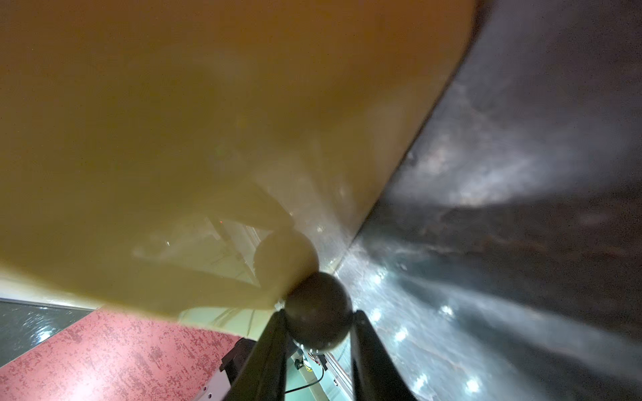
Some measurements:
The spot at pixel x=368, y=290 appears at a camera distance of 12.4 cm.
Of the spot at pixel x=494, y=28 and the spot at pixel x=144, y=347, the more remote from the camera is the spot at pixel x=144, y=347.
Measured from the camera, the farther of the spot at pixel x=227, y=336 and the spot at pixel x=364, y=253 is the spot at pixel x=227, y=336.
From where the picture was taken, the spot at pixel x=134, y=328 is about 61.0 cm away.
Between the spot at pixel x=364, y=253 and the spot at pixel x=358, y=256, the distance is 0.6 cm.
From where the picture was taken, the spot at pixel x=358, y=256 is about 11.3 cm away.
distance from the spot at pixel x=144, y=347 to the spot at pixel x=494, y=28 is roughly 87.9 cm
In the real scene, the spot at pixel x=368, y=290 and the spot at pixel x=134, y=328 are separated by 77.1 cm, point to point.
